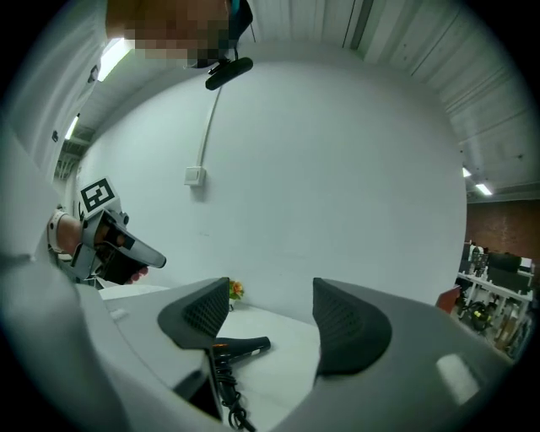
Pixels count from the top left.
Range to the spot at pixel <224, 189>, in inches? Depth: 21.6 in.
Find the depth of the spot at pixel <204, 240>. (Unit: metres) It's 0.560 m away.
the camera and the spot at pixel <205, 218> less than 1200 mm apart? Yes
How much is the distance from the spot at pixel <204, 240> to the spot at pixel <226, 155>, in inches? 16.3 in
